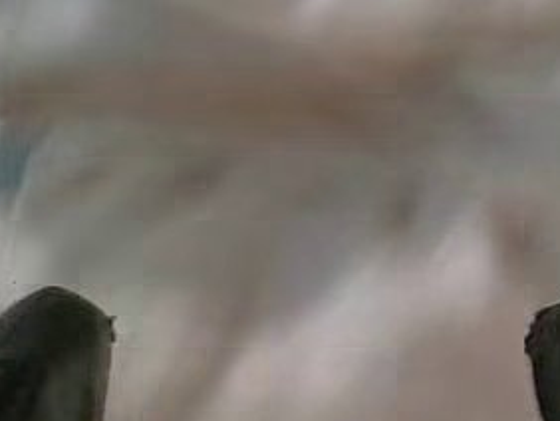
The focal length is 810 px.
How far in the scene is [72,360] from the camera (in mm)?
79

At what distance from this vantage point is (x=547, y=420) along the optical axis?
0.096 metres

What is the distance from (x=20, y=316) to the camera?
0.271 feet

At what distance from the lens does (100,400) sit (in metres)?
0.092

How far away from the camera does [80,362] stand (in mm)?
82
